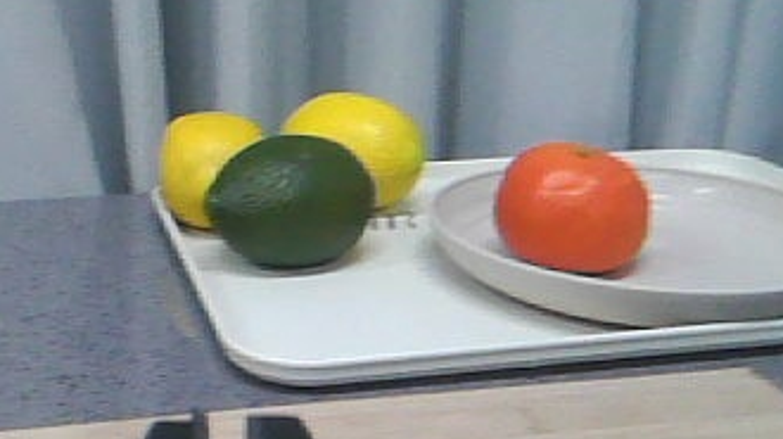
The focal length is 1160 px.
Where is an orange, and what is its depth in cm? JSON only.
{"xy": [573, 202], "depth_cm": 52.9}
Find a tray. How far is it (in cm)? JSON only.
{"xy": [395, 312], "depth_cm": 52.4}
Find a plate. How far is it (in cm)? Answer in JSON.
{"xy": [736, 250], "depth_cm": 59.6}
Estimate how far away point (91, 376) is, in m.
0.469
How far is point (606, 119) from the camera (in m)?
0.771
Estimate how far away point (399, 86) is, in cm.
74.0
